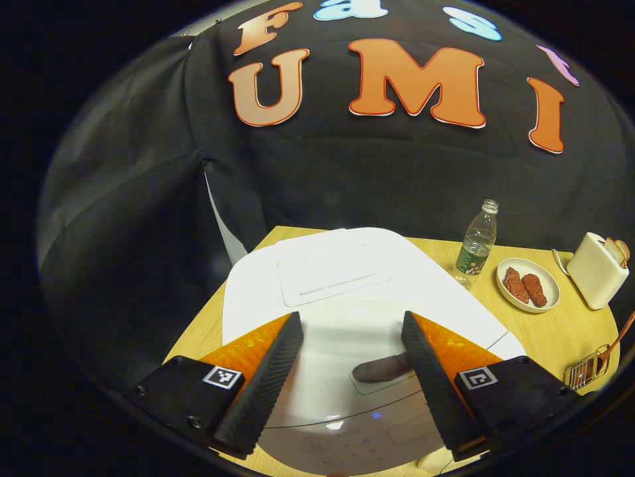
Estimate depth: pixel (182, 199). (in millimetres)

688

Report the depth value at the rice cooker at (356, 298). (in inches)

6.8

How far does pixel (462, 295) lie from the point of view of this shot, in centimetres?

14.7

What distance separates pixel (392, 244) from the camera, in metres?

0.231

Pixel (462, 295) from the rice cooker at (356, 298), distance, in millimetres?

96

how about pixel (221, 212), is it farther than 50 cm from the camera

Yes

